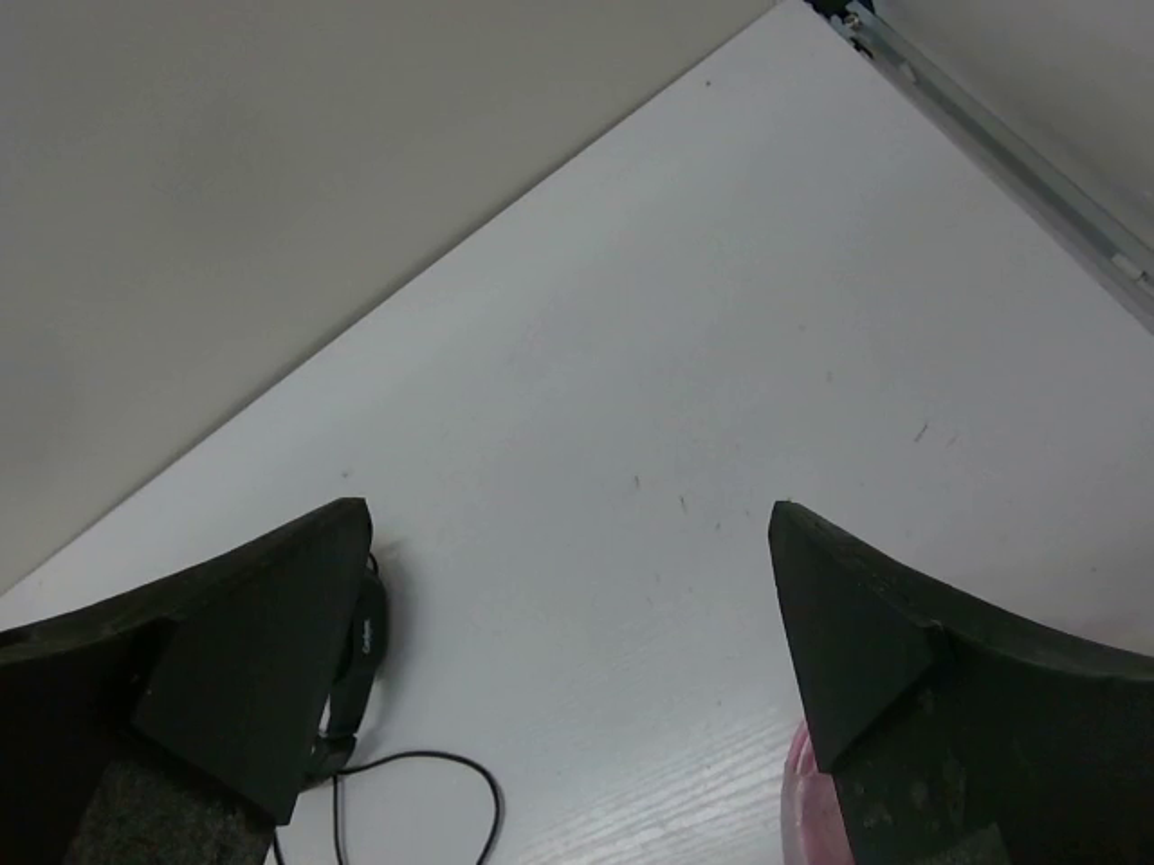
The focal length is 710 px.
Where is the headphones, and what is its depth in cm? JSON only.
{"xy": [366, 640], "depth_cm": 49.8}
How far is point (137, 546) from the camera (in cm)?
71.7
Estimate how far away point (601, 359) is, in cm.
52.7
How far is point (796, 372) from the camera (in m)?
0.453
